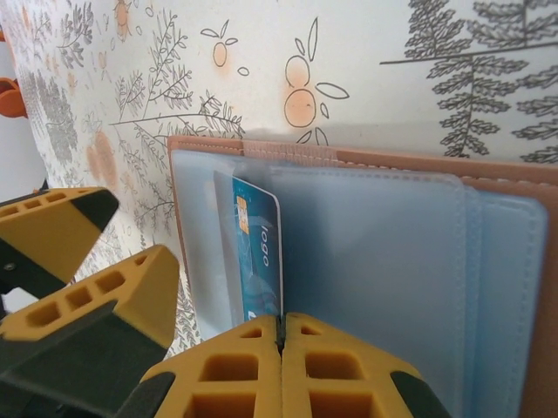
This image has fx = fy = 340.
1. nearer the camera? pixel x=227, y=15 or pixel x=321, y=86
Pixel x=321, y=86.
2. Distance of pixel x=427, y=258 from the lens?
Roughly 0.077 m.
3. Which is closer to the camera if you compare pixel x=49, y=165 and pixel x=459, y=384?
Pixel x=459, y=384.
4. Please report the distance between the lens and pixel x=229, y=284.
Roughly 0.149 m.
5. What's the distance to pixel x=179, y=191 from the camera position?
Roughly 0.171 m.
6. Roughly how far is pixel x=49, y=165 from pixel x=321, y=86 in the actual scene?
Roughly 0.512 m.
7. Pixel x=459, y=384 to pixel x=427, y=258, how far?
Roughly 0.031 m.
